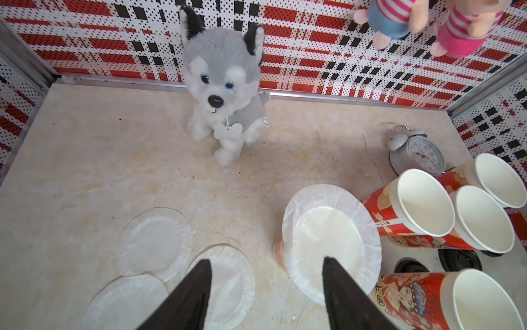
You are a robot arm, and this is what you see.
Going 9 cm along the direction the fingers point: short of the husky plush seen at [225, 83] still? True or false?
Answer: True
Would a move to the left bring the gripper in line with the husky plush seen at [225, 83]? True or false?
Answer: True
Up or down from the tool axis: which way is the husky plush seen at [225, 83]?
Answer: Up
